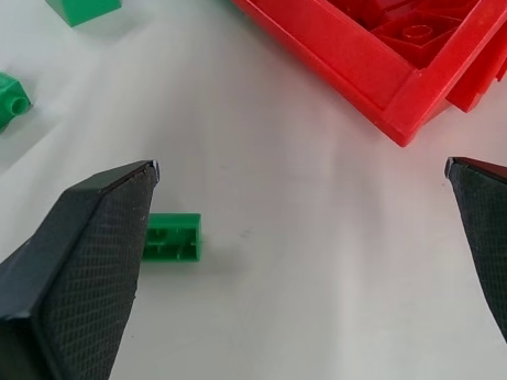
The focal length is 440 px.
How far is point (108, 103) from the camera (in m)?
0.223
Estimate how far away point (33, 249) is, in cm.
6.2
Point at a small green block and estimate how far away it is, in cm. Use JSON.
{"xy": [172, 236], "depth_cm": 16.2}
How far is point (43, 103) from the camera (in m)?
0.220
